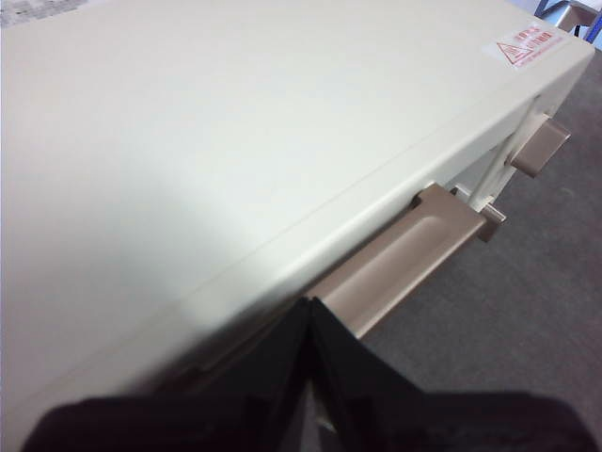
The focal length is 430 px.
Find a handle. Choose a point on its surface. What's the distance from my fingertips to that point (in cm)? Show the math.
Where the fingertips would meet: at (311, 329), depth ~ 12.3 cm
Handle: at (395, 265), depth ~ 15.1 cm
Ahead = object depth - fingertip depth = 15.1 - 12.3 = 2.8 cm
Right of the fingertips ~ 3.0 cm
Down from the fingertips ~ -1.6 cm
Total distance = sqrt(ahead**2 + right**2 + down**2) = sqrt(2.8**2 + 3.0**2 + (-1.6)**2) = 4.4 cm
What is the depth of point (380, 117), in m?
0.176
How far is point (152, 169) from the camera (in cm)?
14.8
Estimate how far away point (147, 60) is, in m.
0.185
